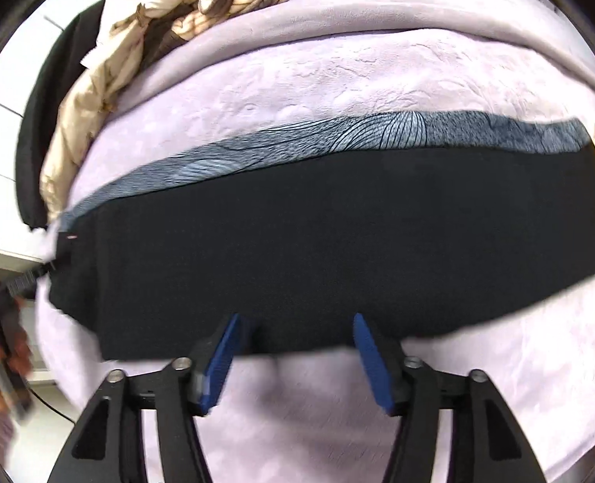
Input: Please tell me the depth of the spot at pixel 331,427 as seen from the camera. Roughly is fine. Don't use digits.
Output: Twelve centimetres
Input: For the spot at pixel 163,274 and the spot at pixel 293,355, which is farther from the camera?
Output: The spot at pixel 163,274
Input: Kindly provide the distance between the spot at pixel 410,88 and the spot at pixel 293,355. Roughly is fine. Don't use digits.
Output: Twenty-three centimetres
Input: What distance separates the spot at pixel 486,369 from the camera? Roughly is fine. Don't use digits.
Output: Ten centimetres
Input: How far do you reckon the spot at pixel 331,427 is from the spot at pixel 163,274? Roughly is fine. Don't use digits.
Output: Eighteen centimetres
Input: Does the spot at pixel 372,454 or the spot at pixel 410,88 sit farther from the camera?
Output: The spot at pixel 410,88
